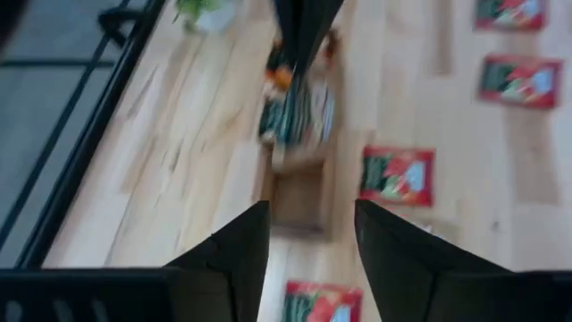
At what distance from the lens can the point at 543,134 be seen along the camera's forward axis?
0.299m

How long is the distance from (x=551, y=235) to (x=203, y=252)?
331 millimetres

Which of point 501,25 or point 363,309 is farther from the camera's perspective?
point 501,25

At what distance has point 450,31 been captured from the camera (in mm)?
375

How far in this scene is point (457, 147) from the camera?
0.315 meters

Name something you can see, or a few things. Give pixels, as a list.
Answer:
- sachet (295,113)

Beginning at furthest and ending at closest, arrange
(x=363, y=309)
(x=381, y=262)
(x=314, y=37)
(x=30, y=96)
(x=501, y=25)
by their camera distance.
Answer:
(x=30, y=96) > (x=501, y=25) > (x=363, y=309) > (x=314, y=37) > (x=381, y=262)

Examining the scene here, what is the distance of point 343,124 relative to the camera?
0.358 meters

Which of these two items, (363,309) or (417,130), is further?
(417,130)

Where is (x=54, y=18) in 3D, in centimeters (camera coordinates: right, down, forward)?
(-184.3, -115.2, 227.3)

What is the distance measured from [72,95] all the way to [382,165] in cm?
219.8

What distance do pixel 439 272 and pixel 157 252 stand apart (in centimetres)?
35.6

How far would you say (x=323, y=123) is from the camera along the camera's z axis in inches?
12.39

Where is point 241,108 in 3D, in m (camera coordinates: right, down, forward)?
(-0.064, -0.077, 0.405)

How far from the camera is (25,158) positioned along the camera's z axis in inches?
68.51

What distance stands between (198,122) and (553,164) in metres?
0.417

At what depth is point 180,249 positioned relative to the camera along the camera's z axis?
1.123ft

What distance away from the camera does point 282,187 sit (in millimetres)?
338
